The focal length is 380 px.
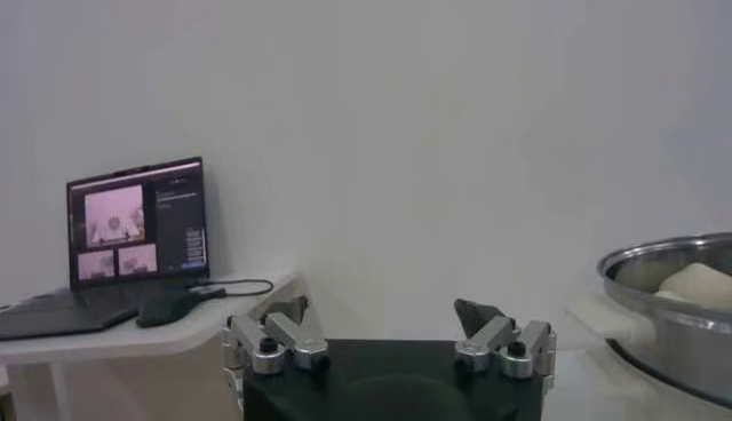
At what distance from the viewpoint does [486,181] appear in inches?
27.45

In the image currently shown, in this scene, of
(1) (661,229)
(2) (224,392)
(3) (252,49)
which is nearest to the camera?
(1) (661,229)

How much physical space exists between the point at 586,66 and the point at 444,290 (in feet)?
1.54

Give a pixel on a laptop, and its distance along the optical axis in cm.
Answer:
[137, 224], 82.9 cm

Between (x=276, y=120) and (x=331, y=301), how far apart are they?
393 mm

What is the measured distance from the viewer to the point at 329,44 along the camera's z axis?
750 millimetres

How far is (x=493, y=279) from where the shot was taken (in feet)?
2.30

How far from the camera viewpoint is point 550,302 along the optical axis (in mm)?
680

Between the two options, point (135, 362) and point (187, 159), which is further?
point (135, 362)

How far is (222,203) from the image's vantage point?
82.6cm

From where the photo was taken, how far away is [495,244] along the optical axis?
2.292ft

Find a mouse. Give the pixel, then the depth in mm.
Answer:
[166, 307], 528 mm

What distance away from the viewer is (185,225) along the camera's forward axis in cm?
80.0

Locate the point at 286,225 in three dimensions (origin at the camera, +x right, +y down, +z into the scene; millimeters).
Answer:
(-171, 29, 794)

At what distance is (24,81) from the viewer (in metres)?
0.93

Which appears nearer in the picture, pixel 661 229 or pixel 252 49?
pixel 661 229

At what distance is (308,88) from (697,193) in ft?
2.36

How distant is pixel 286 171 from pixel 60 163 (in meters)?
0.61

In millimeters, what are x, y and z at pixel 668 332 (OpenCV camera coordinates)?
(246, 98, 305)
